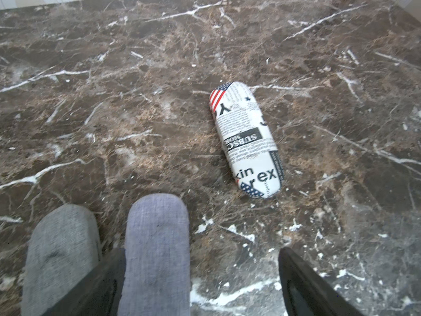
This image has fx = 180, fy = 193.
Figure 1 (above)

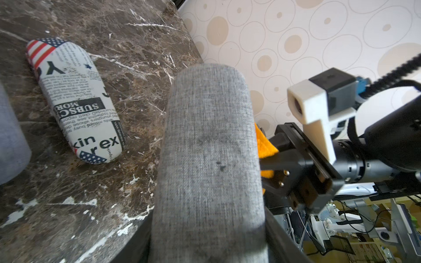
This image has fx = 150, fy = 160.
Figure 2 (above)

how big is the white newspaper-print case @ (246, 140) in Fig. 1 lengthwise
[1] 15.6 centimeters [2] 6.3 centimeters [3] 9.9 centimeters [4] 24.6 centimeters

[1]

